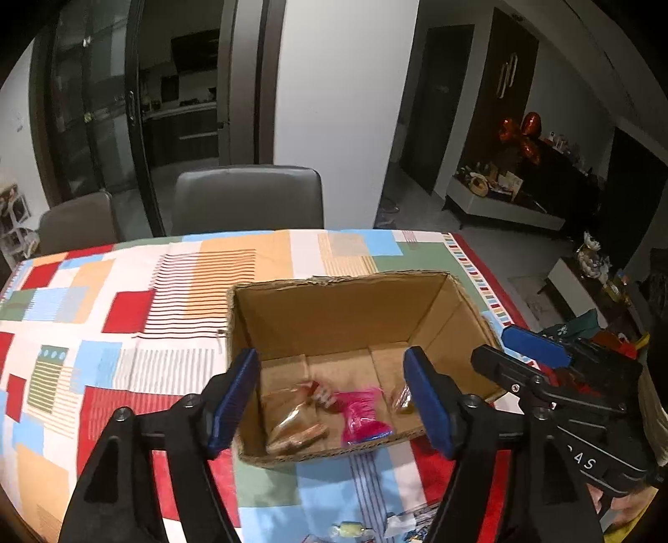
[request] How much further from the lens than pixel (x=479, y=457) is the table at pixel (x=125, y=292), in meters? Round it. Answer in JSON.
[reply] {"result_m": 0.3}
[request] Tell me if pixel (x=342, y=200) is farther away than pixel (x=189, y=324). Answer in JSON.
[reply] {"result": true}
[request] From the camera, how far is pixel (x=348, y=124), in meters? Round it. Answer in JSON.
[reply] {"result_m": 1.1}
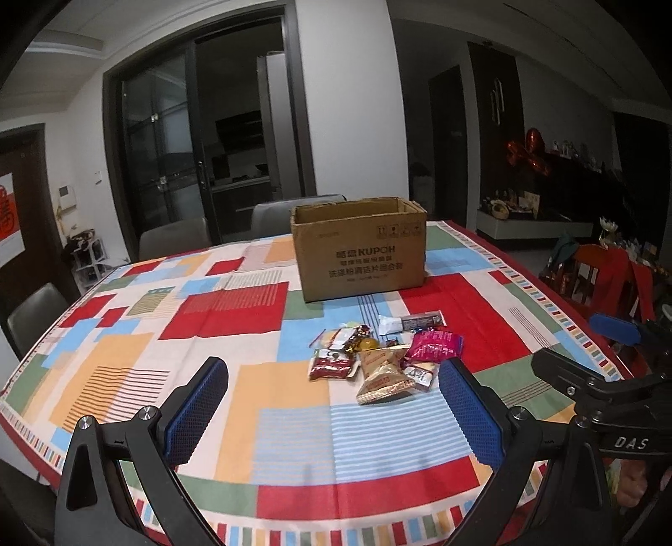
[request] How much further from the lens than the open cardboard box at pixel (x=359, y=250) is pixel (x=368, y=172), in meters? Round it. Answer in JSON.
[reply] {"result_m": 1.1}
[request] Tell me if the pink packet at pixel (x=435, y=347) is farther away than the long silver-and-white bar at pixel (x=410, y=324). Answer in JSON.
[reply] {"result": false}
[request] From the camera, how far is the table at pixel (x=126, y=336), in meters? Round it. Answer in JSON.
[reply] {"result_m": 0.4}
